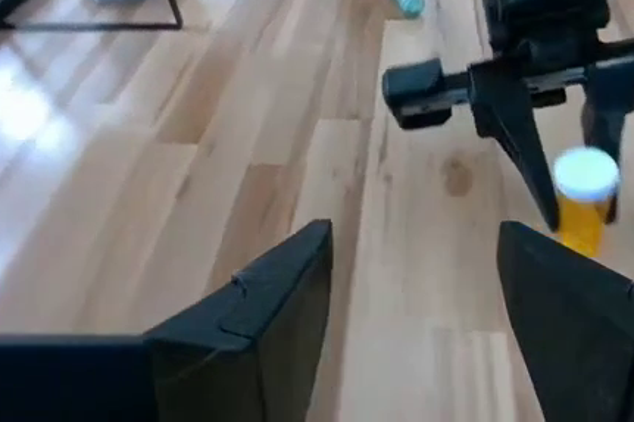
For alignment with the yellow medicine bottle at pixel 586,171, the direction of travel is right.
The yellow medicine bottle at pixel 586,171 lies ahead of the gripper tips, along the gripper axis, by 12 cm.
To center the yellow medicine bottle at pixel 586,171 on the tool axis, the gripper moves 9 cm to the right and 3 cm down.
